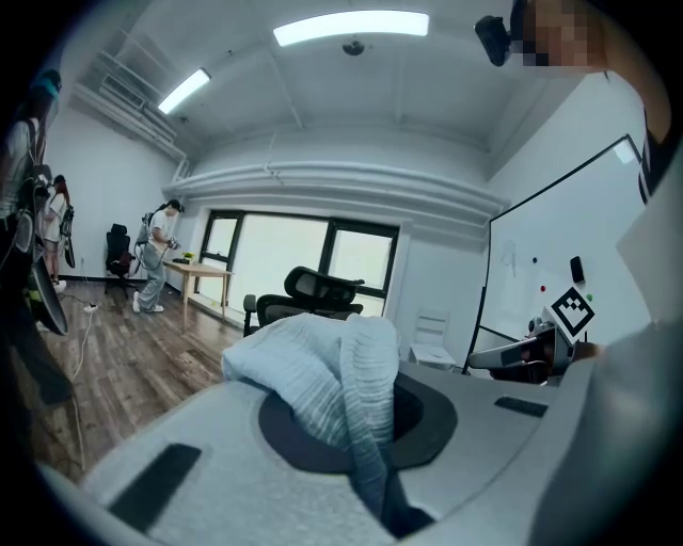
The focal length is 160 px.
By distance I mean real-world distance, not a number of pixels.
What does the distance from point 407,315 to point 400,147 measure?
203.2 centimetres

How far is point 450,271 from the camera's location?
64.01 inches

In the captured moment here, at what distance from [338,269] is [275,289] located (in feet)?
3.311

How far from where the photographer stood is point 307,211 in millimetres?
2088

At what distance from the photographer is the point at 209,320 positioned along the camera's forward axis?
1866mm

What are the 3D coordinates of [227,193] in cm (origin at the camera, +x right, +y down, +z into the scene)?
(-198.9, -134.5, 219.6)

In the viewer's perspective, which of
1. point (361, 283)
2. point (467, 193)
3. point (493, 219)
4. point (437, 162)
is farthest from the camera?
point (437, 162)

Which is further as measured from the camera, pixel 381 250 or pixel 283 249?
pixel 283 249

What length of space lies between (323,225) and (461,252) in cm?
179.0

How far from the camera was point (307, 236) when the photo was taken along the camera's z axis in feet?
7.364

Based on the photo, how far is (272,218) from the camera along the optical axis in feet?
7.792

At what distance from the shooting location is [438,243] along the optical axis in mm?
1668

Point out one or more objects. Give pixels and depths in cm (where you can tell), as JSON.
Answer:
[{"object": "chair", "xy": [308, 293], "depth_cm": 64.5}, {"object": "garment", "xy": [320, 373]}]

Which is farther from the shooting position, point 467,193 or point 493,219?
point 467,193

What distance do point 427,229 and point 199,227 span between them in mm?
3787

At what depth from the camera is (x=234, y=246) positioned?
2408 mm

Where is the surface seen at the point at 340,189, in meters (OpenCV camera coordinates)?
(-0.063, -1.003, 1.794)

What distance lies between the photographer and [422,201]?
5.364 feet
